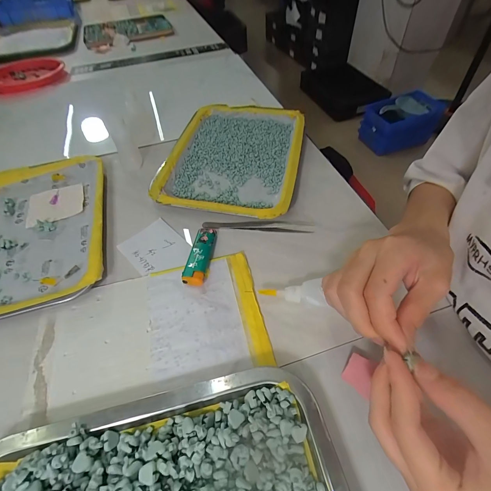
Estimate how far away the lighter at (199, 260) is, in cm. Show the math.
Edge pixels: (210, 228), (190, 285)
Actual span across the line of sight ≈ 6.7 cm
Span in pixels = √((210 − 190)² + (285 − 228)²) = 60 px
Focal length ≈ 290 px
Depth = focal length × actual span ÷ span in pixels = 290 × 6.7 ÷ 60 = 32.4 cm
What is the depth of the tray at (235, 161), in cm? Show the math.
Edge pixels: (150, 182), (296, 182)
Actual span across the line of sight ≈ 22.0 cm
Span in pixels = 296 − 150 = 146 px
Depth = focal length × actual span ÷ span in pixels = 290 × 22.0 ÷ 146 = 43.7 cm
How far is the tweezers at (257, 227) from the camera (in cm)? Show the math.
Edge pixels: (202, 225), (311, 230)
Actual span across the line of sight ≈ 13.4 cm
Span in pixels = √((311 − 202)² + (230 − 225)²) = 109 px
Depth = focal length × actual span ÷ span in pixels = 290 × 13.4 ÷ 109 = 35.7 cm
